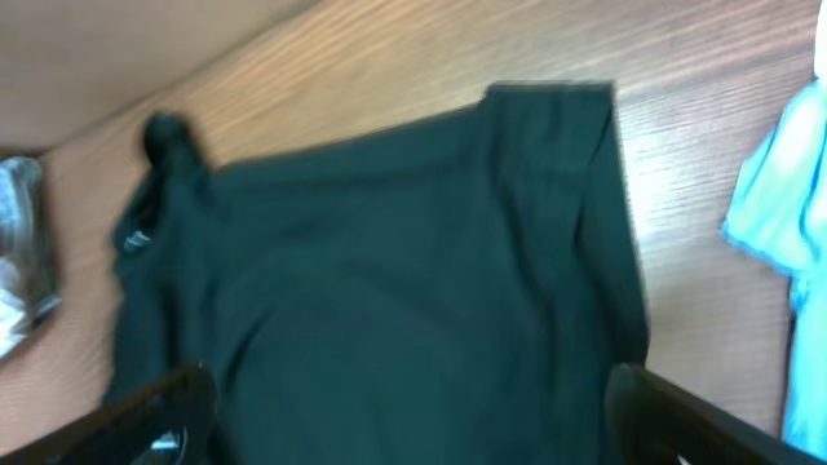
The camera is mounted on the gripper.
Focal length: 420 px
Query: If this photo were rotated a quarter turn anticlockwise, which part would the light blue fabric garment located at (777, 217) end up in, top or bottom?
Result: top
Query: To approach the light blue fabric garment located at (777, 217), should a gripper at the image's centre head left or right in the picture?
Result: right
